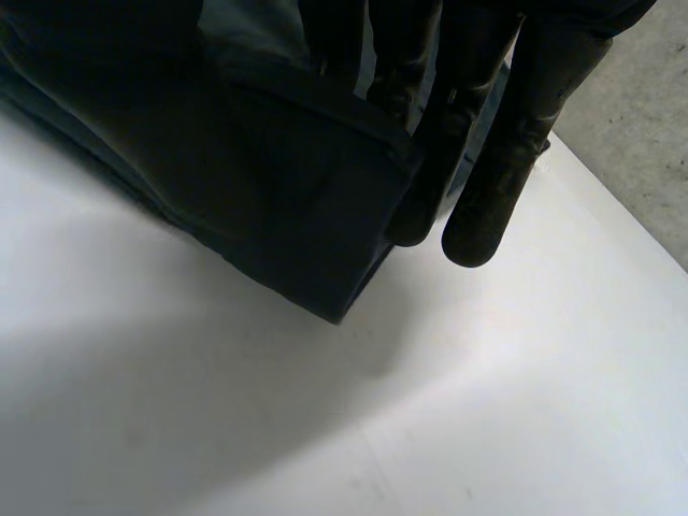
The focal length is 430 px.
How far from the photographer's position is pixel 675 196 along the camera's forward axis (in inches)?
19.43

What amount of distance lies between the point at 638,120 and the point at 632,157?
0.143 ft

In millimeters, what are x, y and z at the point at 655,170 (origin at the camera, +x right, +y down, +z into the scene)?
(380, -102, 506)

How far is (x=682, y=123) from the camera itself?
1.586ft

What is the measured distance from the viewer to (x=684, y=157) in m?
0.48

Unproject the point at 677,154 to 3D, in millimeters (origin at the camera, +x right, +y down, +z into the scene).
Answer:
(393, -117, 488)

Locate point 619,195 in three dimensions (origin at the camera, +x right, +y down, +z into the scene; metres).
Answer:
(0.355, -0.075, 0.533)

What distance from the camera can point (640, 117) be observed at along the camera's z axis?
512 mm

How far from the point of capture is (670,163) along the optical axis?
19.45 inches

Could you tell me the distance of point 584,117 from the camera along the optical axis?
0.56 m

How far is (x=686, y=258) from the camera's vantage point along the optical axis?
490 millimetres

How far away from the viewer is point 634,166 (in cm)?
52.0

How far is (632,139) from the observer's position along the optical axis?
51.9 centimetres
